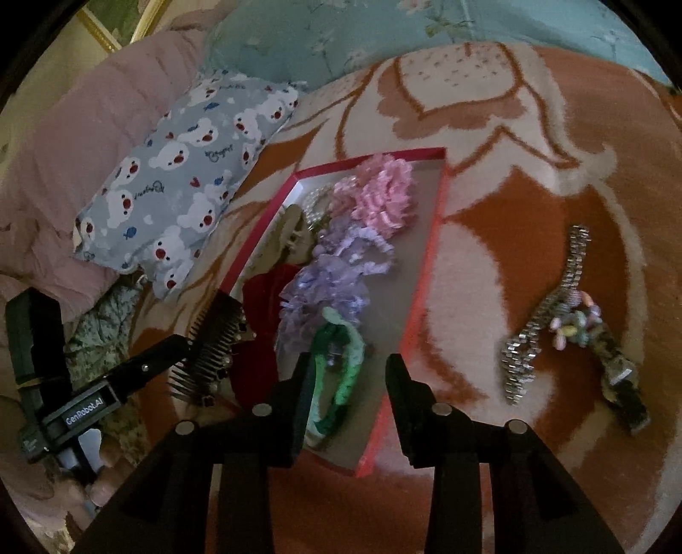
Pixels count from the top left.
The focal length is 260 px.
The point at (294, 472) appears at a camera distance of 16 cm.
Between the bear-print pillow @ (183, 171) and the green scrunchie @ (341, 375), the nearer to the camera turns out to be the green scrunchie.
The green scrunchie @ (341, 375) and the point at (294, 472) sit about 9 cm from each other.
